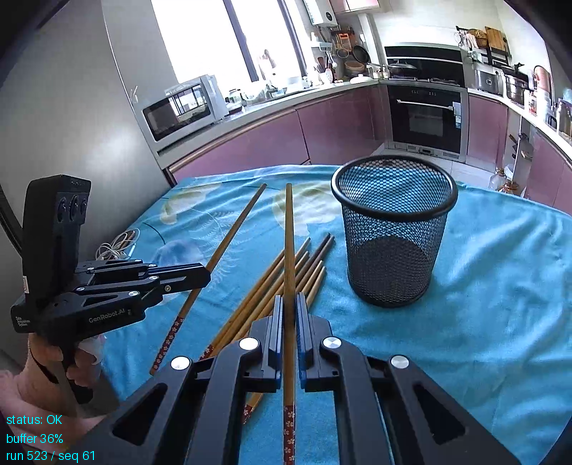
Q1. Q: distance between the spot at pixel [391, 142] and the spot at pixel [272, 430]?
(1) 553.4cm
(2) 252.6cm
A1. (2) 252.6cm

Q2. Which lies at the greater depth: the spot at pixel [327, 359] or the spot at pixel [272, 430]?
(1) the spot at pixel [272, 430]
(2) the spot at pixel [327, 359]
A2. (1) the spot at pixel [272, 430]

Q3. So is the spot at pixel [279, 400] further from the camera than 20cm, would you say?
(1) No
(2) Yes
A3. (1) No

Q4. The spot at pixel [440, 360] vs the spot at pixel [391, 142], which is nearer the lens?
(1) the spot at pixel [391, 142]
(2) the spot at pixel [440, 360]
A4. (2) the spot at pixel [440, 360]

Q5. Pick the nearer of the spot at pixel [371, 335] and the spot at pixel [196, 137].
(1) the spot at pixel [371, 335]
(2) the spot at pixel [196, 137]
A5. (1) the spot at pixel [371, 335]

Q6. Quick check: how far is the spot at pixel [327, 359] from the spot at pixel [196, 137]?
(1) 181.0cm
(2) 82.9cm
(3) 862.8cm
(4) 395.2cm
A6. (2) 82.9cm

